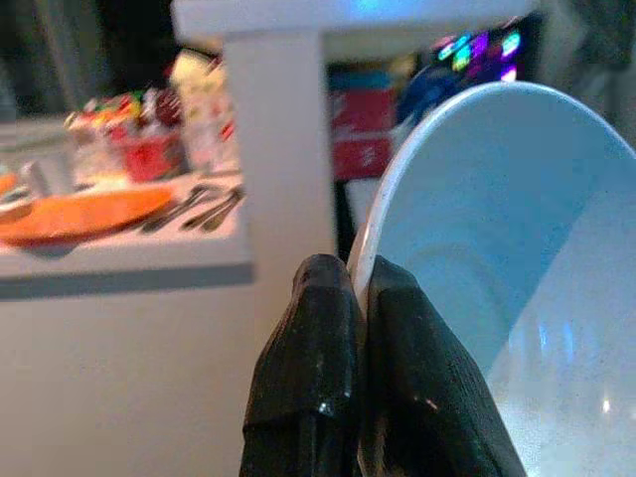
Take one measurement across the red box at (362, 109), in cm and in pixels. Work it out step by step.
True span ≈ 9.6 cm
Endpoints: (361, 90), (364, 131)
Span in the image = sqrt((364 - 361)^2 + (131 - 90)^2) = 41 px
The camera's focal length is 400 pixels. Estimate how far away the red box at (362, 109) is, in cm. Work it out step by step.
Distance from the camera = focal length * true span / span in the image = 400 * 9.6 / 41 = 93.7 cm
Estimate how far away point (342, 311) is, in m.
0.069
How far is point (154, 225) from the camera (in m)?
0.524
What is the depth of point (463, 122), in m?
0.114
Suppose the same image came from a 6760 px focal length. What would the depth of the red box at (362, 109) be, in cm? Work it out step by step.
Distance from the camera = focal length * true span / span in the image = 6760 * 9.6 / 41 = 1582.8 cm
